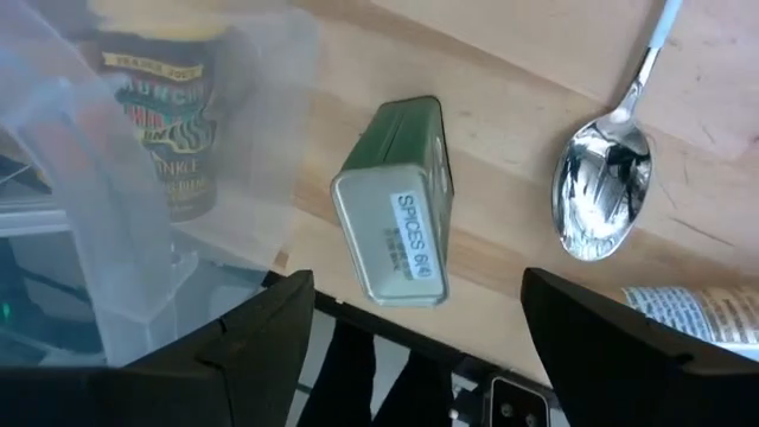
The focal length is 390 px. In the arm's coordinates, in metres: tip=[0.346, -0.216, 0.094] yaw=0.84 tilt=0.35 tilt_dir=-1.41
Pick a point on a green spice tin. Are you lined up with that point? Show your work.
Green spice tin: at (397, 220)
Going straight down, the gripper lands at: (430, 230)
Error right in the picture: about -0.011 m
Error up in the picture: about 0.003 m
Picture right, in the arm's axes = (cos(yaw), sin(yaw)) = (cos(0.84), sin(0.84)) = (0.667, 0.745)
Picture up, in the arm's axes = (-sin(yaw), cos(yaw)) = (-0.745, 0.667)
Move = error right * picture right + error up * picture up = -0.011 * (0.667, 0.745) + 0.003 * (-0.745, 0.667) = (-0.010, -0.006) m
Target = tip + move = (0.346, -0.216) + (-0.010, -0.006) = (0.336, -0.222) m
Length of the move = sqrt((-0.010)^2 + (-0.006)^2) = 0.012 m
Lined up (within 0.02 m)? 0.012 < 0.02, so yes
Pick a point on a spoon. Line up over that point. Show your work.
Spoon: at (605, 189)
Going straight down, the gripper lands at: (430, 230)
Error right in the picture: about 0.069 m
Error up in the picture: about -0.007 m (as if seen from straight overhead; perspective puts the point's pixel above the landing spot)
Picture right, in the arm's axes = (cos(yaw), sin(yaw)) = (cos(0.84), sin(0.84)) = (0.667, 0.745)
Picture up, in the arm's axes = (-sin(yaw), cos(yaw)) = (-0.745, 0.667)
Move = error right * picture right + error up * picture up = 0.069 * (0.667, 0.745) + (-0.007) * (-0.745, 0.667) = (0.051, 0.047) m
Target = tip + move = (0.346, -0.216) + (0.051, 0.047) = (0.397, -0.169) m
Length of the move = sqrt(0.051^2 + 0.047^2) = 0.069 m
Already lined up (within 0.02 m)? 0.069 >= 0.02, so no
